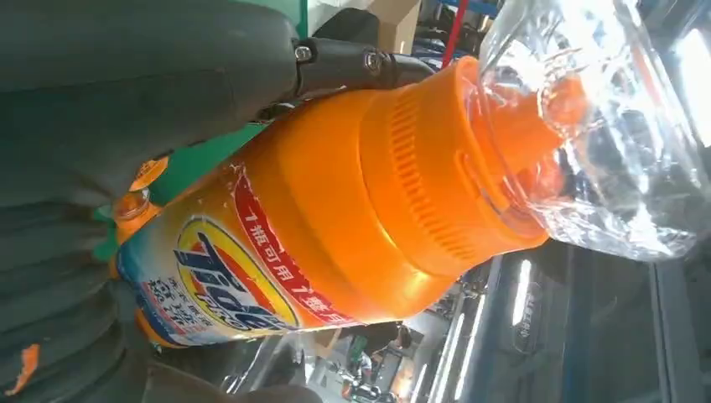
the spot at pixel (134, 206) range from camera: 47.2 cm
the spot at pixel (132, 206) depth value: 47.1 cm
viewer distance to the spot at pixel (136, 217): 48.1 cm
